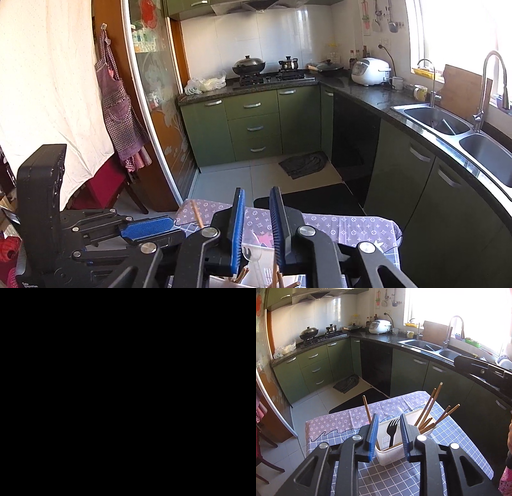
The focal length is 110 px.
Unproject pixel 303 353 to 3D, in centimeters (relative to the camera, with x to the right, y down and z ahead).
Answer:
(-108.9, -51.2, 111.5)

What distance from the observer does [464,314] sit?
0.77 meters

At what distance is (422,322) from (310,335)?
1.64 m

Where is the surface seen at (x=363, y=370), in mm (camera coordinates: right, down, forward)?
(-314, -323, 1662)

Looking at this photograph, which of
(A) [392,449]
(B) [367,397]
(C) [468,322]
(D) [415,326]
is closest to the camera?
(A) [392,449]

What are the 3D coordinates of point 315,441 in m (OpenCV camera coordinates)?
(-0.261, 0.185, 0.325)

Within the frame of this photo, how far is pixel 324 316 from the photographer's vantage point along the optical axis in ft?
4.62

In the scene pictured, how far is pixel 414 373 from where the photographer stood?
3.230 feet

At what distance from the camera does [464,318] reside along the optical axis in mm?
800

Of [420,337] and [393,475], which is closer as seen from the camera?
[393,475]

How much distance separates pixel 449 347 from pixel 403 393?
782 mm

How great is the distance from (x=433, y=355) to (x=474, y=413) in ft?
1.96

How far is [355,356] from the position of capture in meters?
1.66

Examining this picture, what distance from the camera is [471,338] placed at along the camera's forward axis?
2.814 feet

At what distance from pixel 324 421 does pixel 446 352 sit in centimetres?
119.9

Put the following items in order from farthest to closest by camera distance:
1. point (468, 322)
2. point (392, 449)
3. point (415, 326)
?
point (415, 326) → point (468, 322) → point (392, 449)

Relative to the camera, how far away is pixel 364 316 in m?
1.69

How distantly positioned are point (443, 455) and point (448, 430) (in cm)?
39.2

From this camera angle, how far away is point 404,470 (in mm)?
266

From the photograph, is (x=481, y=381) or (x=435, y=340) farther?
(x=435, y=340)

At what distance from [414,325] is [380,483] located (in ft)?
5.26

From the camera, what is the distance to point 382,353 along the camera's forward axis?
1.18m

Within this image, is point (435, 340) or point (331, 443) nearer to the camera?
point (331, 443)
